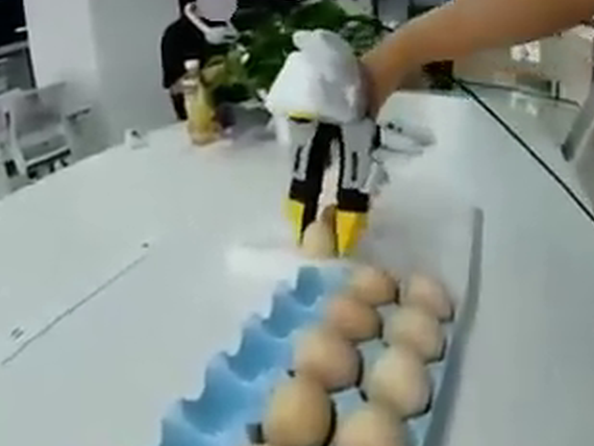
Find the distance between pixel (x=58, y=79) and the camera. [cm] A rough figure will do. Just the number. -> 283
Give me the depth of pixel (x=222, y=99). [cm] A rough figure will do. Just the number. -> 94
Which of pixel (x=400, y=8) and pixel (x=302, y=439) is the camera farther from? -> pixel (x=400, y=8)
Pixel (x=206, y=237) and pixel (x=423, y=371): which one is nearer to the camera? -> pixel (x=423, y=371)
